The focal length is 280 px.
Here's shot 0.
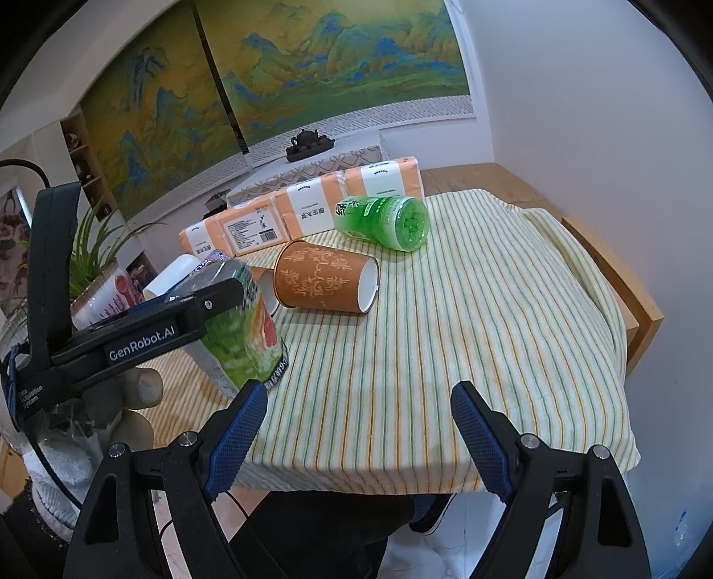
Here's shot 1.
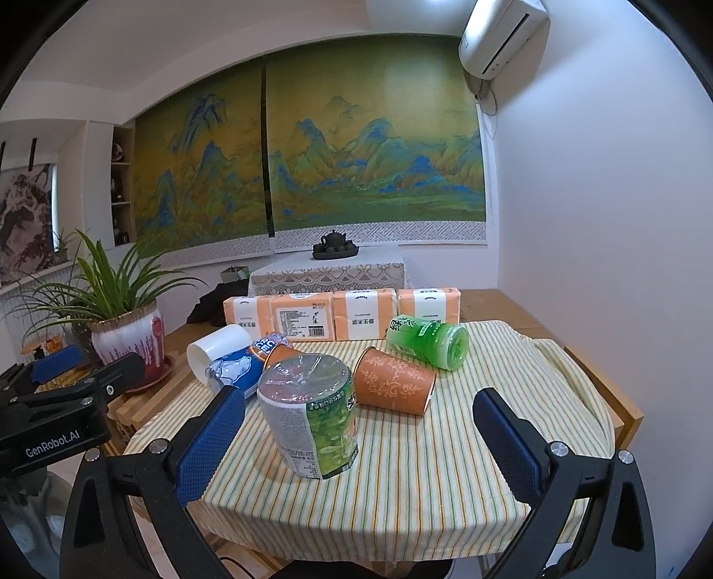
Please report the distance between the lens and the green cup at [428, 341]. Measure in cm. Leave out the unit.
37.8
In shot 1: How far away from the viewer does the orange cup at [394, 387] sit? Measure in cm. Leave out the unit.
28.4
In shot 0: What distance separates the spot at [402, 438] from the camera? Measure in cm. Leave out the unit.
16.7
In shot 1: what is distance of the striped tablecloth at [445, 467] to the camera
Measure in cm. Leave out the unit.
22.3
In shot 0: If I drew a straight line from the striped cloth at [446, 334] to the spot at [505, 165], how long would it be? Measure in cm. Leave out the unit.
159.8
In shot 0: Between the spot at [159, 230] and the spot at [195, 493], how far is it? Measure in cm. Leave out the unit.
260.7
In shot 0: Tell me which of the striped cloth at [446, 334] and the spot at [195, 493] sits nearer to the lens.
spot at [195, 493]
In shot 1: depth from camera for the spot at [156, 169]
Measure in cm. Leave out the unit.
168.7
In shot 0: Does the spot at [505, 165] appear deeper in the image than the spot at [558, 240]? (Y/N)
Y
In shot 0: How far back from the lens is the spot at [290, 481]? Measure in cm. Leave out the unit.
18.5
